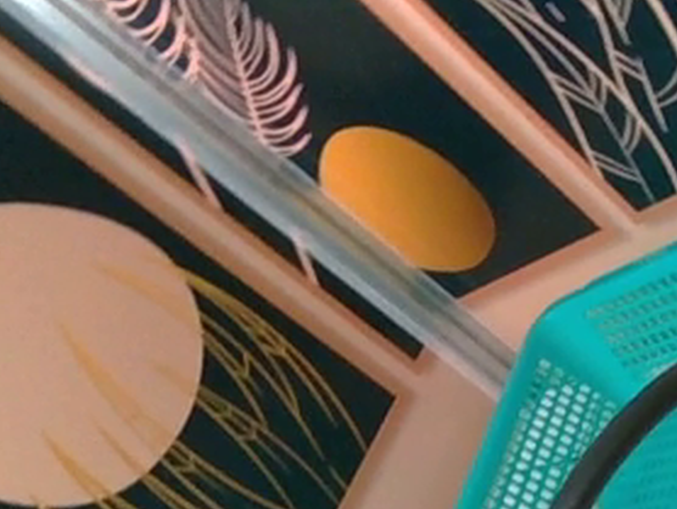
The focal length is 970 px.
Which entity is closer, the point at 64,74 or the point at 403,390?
the point at 64,74

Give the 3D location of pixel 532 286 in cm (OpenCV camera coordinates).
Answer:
(18.4, 2.9, 90.5)

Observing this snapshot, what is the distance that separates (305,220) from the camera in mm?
946

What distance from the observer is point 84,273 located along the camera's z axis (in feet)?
2.79

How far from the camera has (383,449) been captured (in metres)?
0.93

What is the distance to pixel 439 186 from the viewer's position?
86.1cm

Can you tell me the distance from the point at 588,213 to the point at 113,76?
432 mm

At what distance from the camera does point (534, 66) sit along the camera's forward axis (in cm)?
71.2

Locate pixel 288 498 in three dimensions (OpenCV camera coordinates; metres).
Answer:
(-0.045, 0.220, 0.869)

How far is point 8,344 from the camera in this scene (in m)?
0.81

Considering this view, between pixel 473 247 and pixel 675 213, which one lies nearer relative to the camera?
pixel 675 213

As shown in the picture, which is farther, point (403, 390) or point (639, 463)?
point (403, 390)

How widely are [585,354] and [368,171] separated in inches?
10.16

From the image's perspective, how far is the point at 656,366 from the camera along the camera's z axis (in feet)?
2.51

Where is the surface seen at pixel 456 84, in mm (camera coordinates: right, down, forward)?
(93, -130, 763)

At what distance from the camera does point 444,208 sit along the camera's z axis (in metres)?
0.88

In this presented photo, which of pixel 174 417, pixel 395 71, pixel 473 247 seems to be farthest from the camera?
pixel 473 247

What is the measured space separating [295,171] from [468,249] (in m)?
0.18

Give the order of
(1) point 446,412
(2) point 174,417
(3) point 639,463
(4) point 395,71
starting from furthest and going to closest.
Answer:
(1) point 446,412
(2) point 174,417
(4) point 395,71
(3) point 639,463

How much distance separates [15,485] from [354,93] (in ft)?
1.35

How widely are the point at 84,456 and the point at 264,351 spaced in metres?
0.19

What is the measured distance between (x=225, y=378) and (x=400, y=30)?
0.34 m

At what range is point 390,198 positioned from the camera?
0.91 meters
